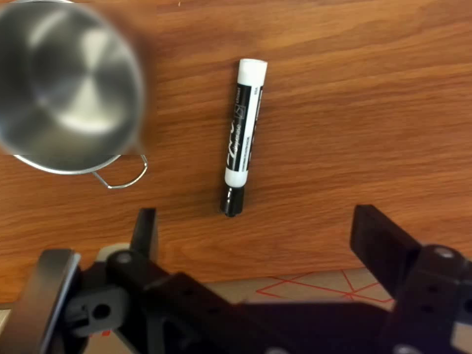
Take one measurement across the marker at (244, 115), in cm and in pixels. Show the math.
Real size ~ 12.4 cm
Edges: (227, 216), (254, 59)
Apparent size = sqrt((254 - 227)**2 + (216 - 59)**2) = 159 px
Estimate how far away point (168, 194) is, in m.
0.300
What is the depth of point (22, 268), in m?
0.338
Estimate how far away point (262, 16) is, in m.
0.240
